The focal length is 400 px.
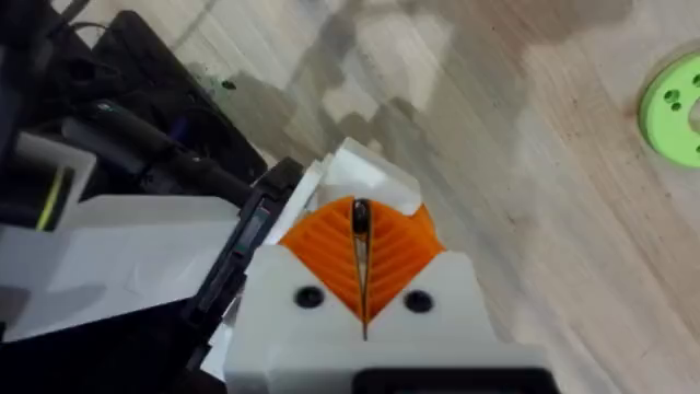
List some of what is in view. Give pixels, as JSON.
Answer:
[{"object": "small dark screw", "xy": [359, 217]}, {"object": "lime-green ring disc", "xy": [677, 109]}]

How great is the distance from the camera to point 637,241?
1.184ft

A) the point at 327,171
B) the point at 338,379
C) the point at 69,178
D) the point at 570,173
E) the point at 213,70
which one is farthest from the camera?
the point at 213,70

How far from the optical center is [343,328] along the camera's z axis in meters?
0.107

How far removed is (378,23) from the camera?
13.26 inches

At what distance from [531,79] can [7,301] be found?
0.349 m

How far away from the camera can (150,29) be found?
1.257ft

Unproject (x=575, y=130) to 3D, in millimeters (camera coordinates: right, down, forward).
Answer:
(186, -51, 336)

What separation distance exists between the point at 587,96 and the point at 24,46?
1.164ft

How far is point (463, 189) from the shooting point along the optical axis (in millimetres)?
378

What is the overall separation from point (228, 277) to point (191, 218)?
55 millimetres

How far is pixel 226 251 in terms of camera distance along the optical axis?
0.211 meters

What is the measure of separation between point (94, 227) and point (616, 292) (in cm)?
43.0

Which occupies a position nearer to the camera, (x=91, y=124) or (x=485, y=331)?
(x=485, y=331)

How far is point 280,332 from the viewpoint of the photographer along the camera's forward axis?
4.14 inches

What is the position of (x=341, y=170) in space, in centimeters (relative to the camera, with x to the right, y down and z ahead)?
(-0.7, -1.1, 21.7)

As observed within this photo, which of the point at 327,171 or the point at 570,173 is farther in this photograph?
the point at 570,173

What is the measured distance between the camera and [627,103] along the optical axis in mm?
319
